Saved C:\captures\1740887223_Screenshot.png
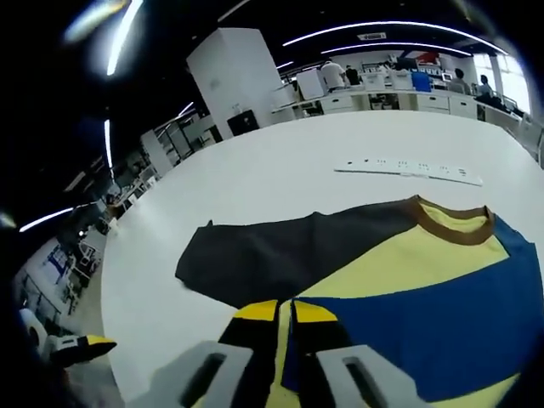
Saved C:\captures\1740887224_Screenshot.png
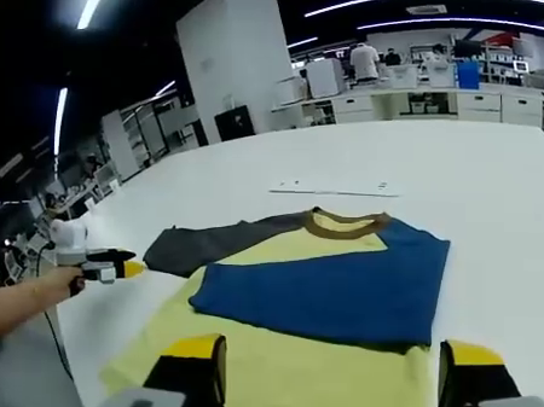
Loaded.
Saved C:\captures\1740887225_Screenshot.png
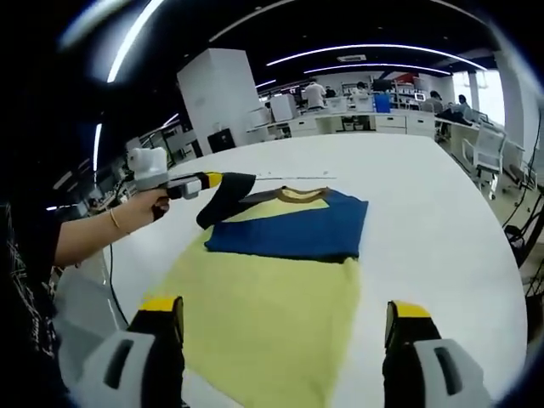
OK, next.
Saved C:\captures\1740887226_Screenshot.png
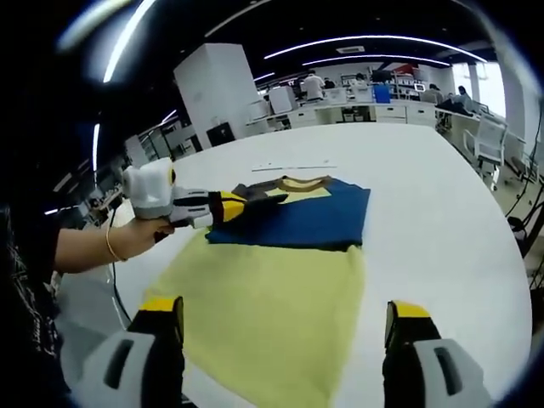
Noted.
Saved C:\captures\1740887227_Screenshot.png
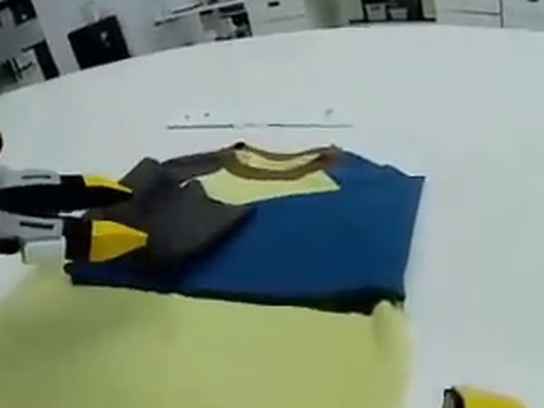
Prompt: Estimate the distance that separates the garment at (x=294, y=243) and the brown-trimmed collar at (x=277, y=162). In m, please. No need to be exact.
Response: 0.14

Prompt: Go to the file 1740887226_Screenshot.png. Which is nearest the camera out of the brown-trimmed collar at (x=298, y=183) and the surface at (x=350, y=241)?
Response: surface at (x=350, y=241)

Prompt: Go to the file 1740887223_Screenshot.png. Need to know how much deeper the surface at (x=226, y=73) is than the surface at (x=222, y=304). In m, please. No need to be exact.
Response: 1.86

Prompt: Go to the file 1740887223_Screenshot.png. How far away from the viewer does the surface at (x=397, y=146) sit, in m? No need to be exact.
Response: 0.32

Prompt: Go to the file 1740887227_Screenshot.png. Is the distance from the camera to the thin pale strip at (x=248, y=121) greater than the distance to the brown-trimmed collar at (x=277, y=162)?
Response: yes

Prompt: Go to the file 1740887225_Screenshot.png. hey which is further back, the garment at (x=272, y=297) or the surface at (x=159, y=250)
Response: surface at (x=159, y=250)

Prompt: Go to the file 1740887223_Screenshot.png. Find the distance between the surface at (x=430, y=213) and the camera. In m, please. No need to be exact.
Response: 0.16

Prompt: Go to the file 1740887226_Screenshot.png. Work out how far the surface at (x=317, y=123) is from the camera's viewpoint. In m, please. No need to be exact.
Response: 2.09

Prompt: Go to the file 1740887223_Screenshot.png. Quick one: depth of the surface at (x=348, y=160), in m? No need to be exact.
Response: 0.33

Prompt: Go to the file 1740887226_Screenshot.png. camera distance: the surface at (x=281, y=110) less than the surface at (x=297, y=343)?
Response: no

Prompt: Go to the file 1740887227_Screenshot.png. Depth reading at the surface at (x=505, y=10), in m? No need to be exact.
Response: 1.70

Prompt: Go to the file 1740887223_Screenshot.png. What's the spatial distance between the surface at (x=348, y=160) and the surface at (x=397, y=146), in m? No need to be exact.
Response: 0.13

